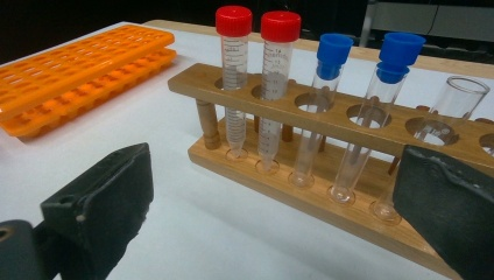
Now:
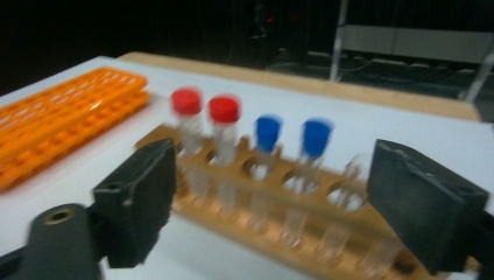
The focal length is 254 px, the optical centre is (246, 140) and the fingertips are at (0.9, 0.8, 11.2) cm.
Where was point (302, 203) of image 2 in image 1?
[375, 135]
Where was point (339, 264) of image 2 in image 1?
[399, 222]
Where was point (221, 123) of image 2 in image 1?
[276, 43]
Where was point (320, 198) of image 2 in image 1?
[399, 131]
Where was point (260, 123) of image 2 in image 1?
[326, 40]
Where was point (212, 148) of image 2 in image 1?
[257, 83]
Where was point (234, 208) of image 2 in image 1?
[274, 160]
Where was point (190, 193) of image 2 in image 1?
[224, 143]
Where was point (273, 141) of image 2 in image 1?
[341, 61]
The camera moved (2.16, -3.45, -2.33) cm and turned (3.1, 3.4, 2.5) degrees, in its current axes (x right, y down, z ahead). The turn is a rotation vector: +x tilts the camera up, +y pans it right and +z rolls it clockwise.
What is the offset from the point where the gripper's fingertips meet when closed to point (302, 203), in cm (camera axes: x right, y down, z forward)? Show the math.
In image 1: (375, 135)
Lens distortion: small
With the camera's turn undone = (375, 135) rotated by (-3.1, -3.4, -2.5) degrees = (357, 144)
Parallax in y = 144 - 203 = -59 px
Pixels from centre = 144 - 140 = 4 px
Depth = (focal length * move down - pixels from centre * move ahead) / parallax = (254 * (-3.45) - 4 * (-2.33)) / (-59) = (-876.3 - (-9.32)) / (-59) = -866.98 / (-59) = 14.7 cm
Right of the camera = (x - centre x) * depth / focal length = (302 - 246) * 14.7 / 254 = 3.2 cm
Down from the camera = (y - centre y) * depth / focal length = (203 - 140) * 14.7 / 254 = 3.6 cm
From the fingertips = (right, down, depth) - fingertips = (3.2, 3.6, 14.7) - (0.9, 0.8, 11.2) = (2.3, 2.8, 3.5) cm
Would closing now pinch that exact spot? no
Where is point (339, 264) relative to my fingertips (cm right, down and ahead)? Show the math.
In image 1: (399, 222)
Lens distortion: small
With the camera's turn undone = (399, 222) rotated by (-3.1, -3.4, -2.5) degrees = (385, 228)
Parallax in x = 385 - 339 = 46 px
Pixels from centre = 385 - 246 = 139 px
Depth = (focal length * move right - pixels from centre * move ahead) / parallax = (254 * 2.16 - 139 * (-2.33)) / 46 = (548.64 - (-323.87)) / 46 = 872.51 / 46 = 19.0 cm
Right of the camera: about 7.1 cm
Down from the camera: about 9.4 cm
From the fingertips = (right, down, depth) - fingertips = (7.1, 9.4, 19.0) - (0.9, 0.8, 11.2) = (6.2, 8.6, 7.8) cm
Would closing now pinch that exact spot? no
